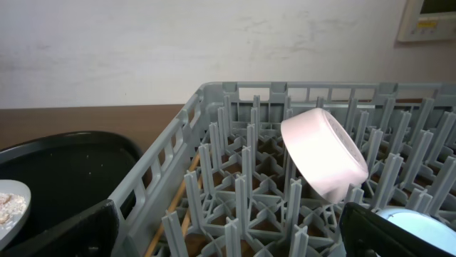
Relative distance to fingertips: is the white plate @ (11, 186) or the white bowl @ (323, 152) closer?
Answer: white bowl
